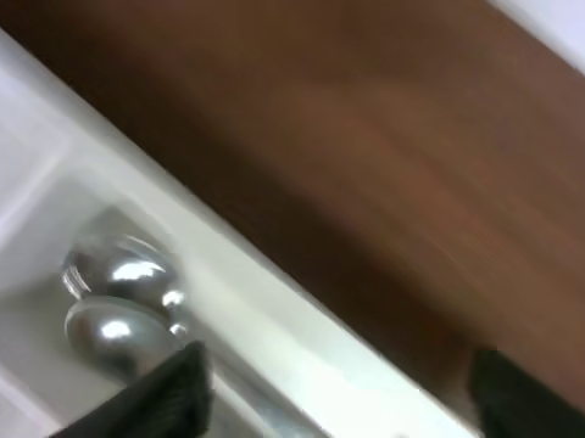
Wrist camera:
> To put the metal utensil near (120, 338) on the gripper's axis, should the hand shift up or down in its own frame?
down
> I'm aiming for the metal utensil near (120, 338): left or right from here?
left
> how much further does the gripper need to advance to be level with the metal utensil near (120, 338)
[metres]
0.10
